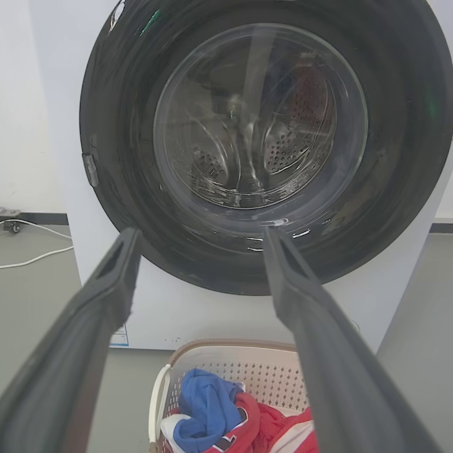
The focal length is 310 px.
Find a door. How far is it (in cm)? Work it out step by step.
Location: (411, 126)
Edges: (81, 147), (448, 147)
Apparent size = 448 - 81 = 367 px
Actual size ≈ 49.0 cm
Distance = focal length × actual size / apparent size = 310 × 49.0 / 367 = 41.4 cm
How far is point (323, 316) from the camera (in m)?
0.065
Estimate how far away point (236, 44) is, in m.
0.404
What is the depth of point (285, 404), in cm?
56.4
